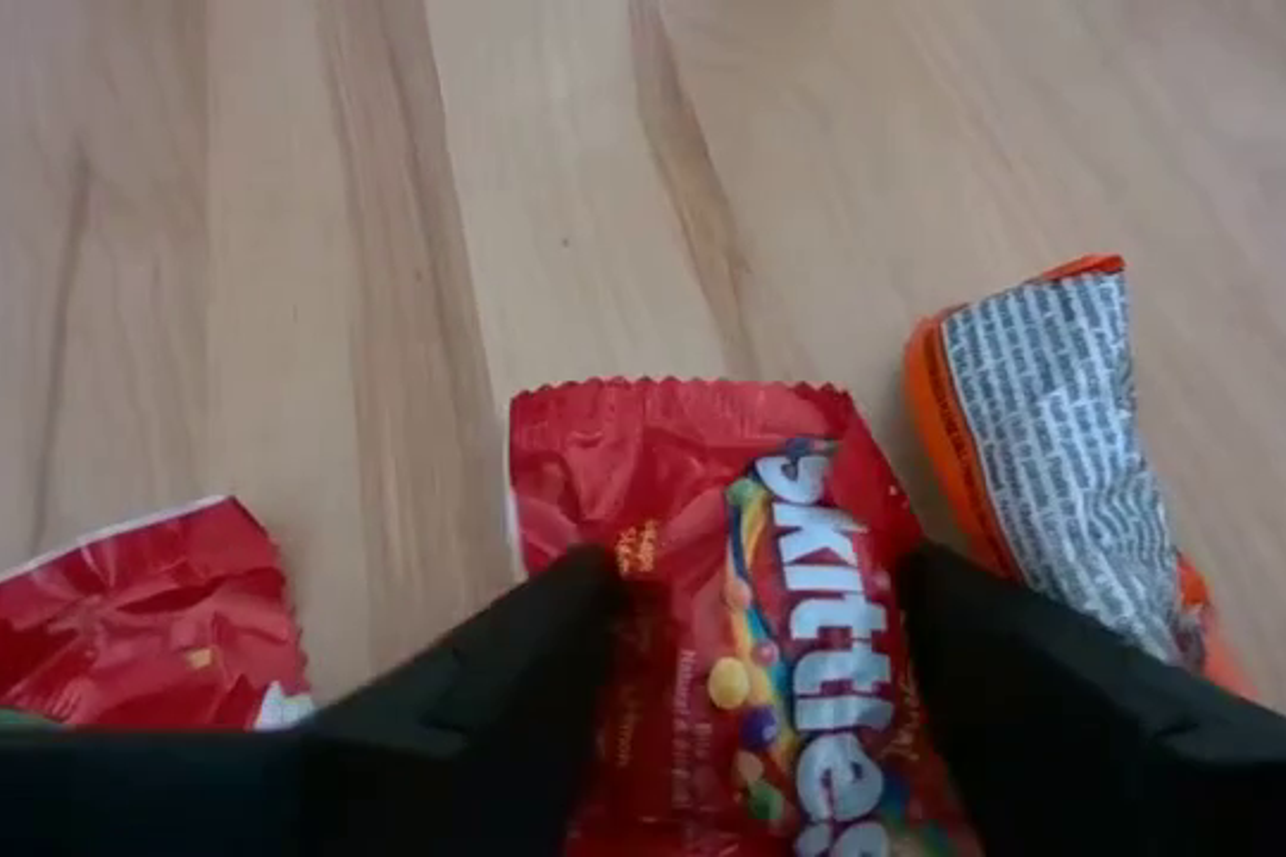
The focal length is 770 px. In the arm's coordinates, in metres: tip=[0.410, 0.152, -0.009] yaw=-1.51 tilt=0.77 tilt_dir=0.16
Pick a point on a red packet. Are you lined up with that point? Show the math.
Red packet: at (706, 479)
Spot straight below the gripper: (762, 563)
Offset right in the picture ≈ -0.007 m
Offset up in the picture ≈ 0.007 m
Picture right, in the arm's axes = (cos(yaw), sin(yaw)) = (cos(-1.51), sin(-1.51)) = (0.061, -0.998)
Picture up, in the arm's axes = (-sin(yaw), cos(yaw)) = (0.998, 0.061)
Move = offset right * picture right + offset up * picture up = -0.007 * (0.061, -0.998) + 0.007 * (0.998, 0.061) = (0.007, 0.007) m
Target = tip + move = (0.410, 0.152) + (0.007, 0.007) = (0.417, 0.159) m
Length of the move = sqrt(0.007^2 + 0.007^2) = 0.010 m
Lined up (within 0.02 m)? 0.010 < 0.02, so yes
